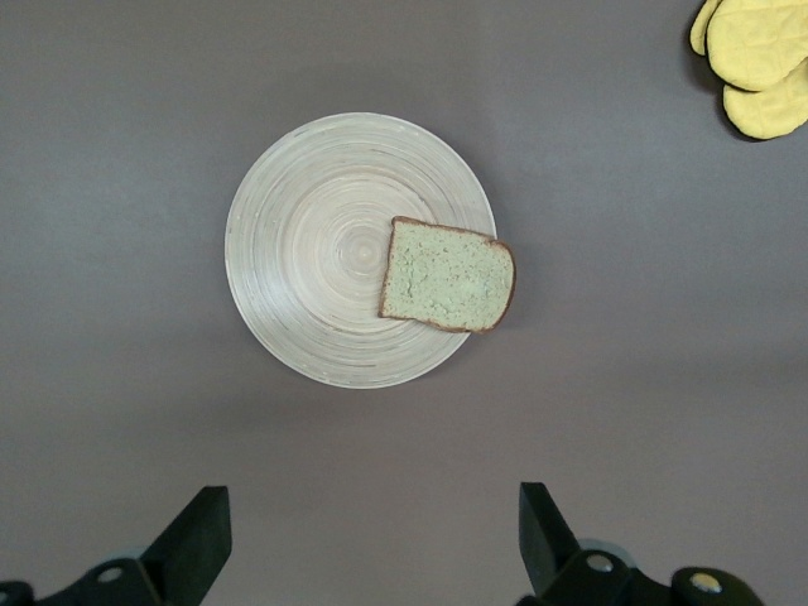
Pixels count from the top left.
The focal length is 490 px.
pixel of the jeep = can't see any jeep
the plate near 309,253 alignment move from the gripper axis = left by 10.4 centimetres, up by 9.1 centimetres
